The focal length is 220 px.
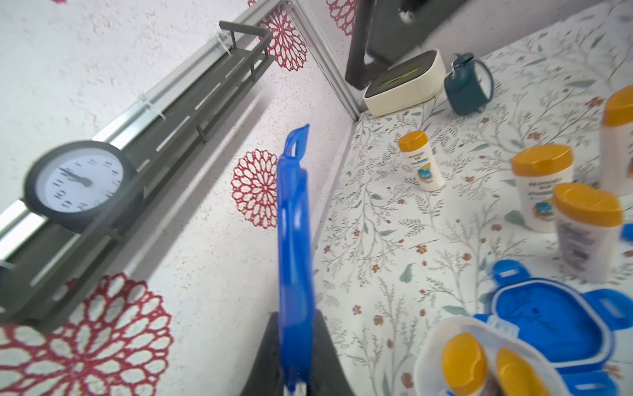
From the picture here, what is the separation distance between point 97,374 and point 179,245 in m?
0.160

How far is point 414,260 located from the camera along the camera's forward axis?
0.360 m

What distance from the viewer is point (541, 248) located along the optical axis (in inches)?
10.45

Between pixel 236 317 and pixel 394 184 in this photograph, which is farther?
pixel 394 184

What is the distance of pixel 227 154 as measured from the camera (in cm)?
44.1

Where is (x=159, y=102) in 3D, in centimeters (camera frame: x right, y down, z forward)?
(-21.5, -13.3, 33.7)

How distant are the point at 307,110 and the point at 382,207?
331 mm

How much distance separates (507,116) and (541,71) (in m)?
0.110

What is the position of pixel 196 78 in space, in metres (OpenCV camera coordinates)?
(-0.183, -0.192, 0.388)

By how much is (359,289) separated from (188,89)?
0.440 m

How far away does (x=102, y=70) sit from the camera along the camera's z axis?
1.057ft

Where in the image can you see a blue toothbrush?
[294, 223]

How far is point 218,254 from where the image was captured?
1.261 feet

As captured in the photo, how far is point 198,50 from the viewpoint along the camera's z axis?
402 millimetres

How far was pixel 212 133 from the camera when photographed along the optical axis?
32.7 centimetres

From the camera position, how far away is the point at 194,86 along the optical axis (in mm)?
384

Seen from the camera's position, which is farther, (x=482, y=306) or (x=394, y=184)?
(x=394, y=184)

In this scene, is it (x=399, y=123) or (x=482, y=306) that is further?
(x=399, y=123)
